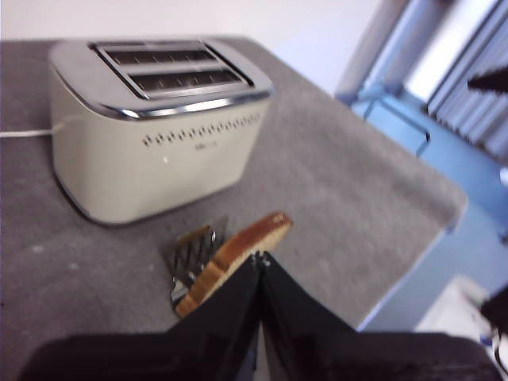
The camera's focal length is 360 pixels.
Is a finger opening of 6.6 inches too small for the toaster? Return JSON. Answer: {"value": true}
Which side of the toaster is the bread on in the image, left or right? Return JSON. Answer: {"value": "right"}
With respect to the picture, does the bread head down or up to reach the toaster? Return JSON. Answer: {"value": "up"}
